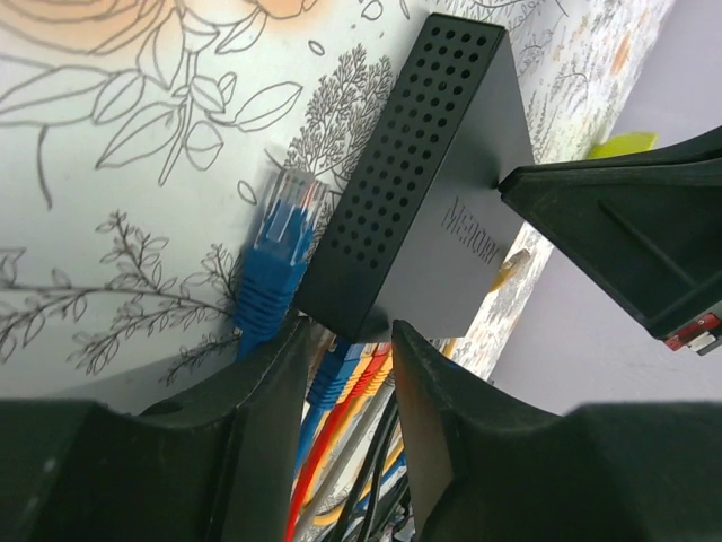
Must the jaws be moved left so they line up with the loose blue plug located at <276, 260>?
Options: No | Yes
Yes

